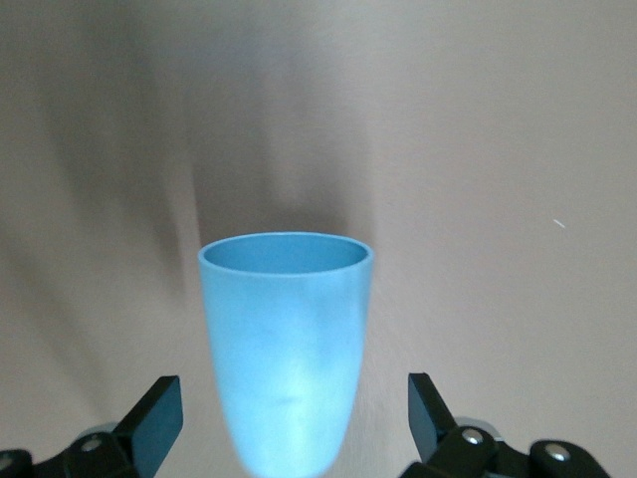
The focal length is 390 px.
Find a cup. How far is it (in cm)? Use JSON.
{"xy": [286, 294], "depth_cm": 13.7}
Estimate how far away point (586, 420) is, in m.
0.235
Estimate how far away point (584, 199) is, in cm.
21.8
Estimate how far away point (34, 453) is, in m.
0.205
